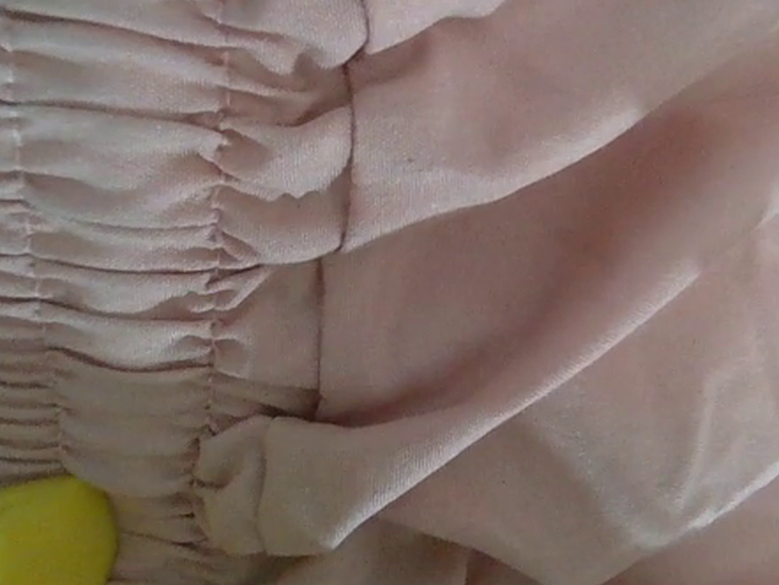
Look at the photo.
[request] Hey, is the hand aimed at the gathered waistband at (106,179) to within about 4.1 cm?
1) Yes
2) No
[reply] 2
